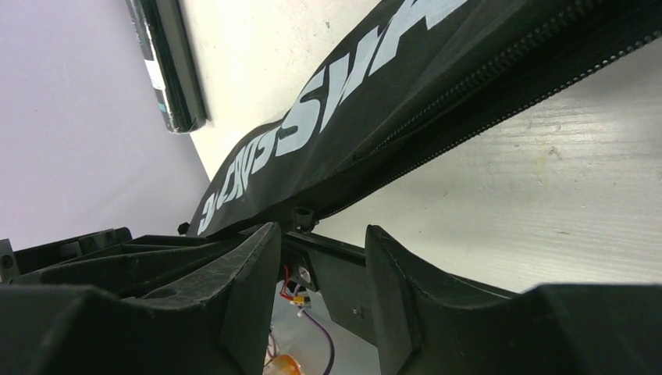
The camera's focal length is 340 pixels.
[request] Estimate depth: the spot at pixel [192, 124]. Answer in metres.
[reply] About 0.556m
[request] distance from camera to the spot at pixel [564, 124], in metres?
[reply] About 0.171m
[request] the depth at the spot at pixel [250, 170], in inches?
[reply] About 9.8in
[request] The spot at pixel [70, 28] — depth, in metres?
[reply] About 0.587m
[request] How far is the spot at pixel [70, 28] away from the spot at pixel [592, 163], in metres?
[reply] About 0.767m
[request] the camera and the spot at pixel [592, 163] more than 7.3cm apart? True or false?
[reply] True
